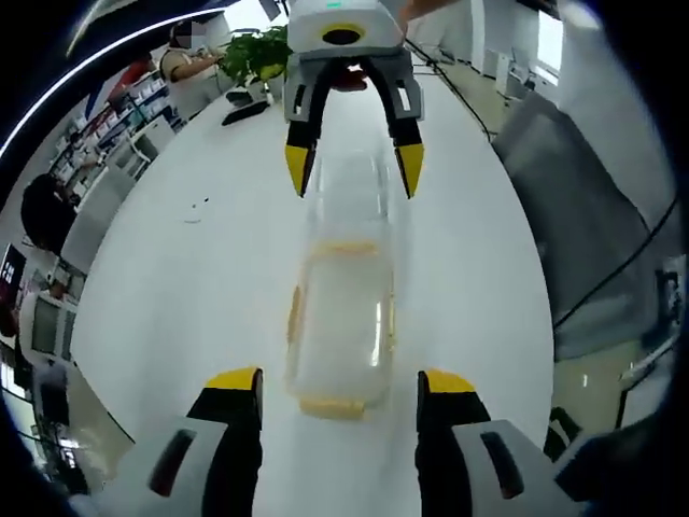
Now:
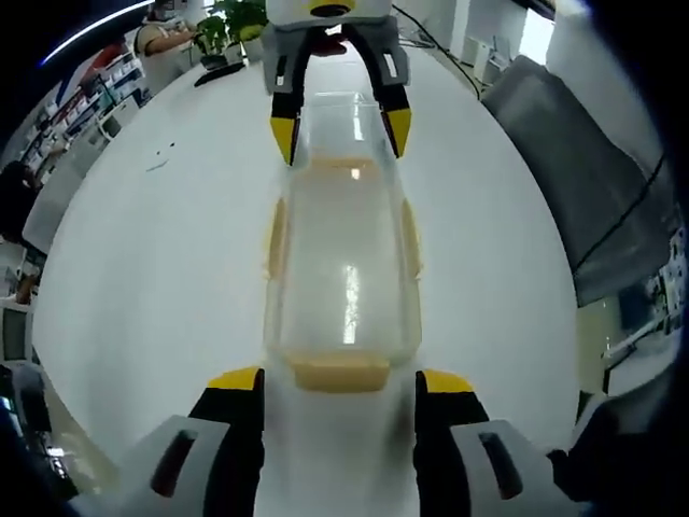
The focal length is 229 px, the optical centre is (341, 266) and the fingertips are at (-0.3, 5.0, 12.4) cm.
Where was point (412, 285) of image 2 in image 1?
[388, 353]
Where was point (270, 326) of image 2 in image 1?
[287, 379]
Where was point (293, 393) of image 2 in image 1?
[299, 418]
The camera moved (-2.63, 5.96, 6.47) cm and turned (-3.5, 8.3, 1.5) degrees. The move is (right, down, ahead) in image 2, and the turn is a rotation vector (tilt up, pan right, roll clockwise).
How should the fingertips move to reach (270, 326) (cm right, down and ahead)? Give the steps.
Match in image 1: (287, 379)
Lens distortion: too large to triangulate
Depth ≈ 16.2 cm
Right of the camera ≈ -5.3 cm
Down from the camera ≈ 4.5 cm
From the fingertips = (right, down, depth) - fingertips = (-5.3, 4.5, 16.2) - (-0.3, 5.0, 12.4) = (-5.0, -0.5, 3.8) cm
Is that point where the fingertips would close? no
